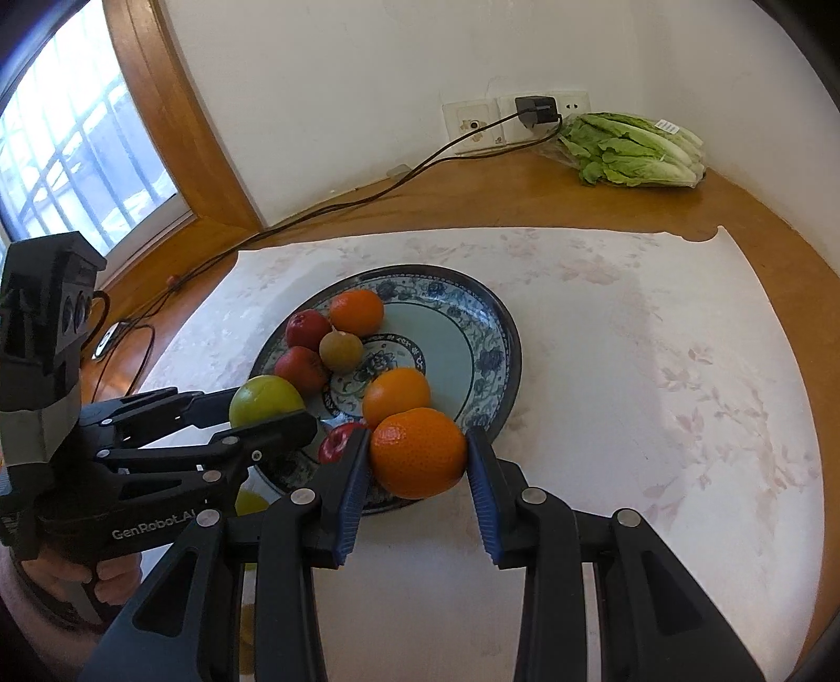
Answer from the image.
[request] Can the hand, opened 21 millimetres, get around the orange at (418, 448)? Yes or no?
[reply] No
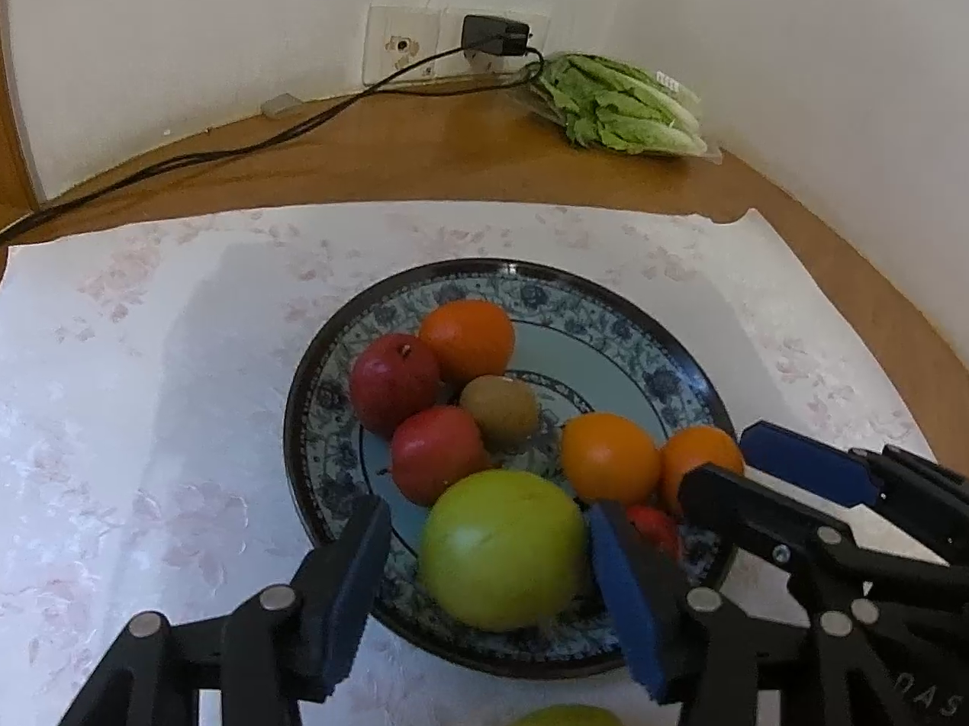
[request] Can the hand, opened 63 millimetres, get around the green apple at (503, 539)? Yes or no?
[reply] Yes
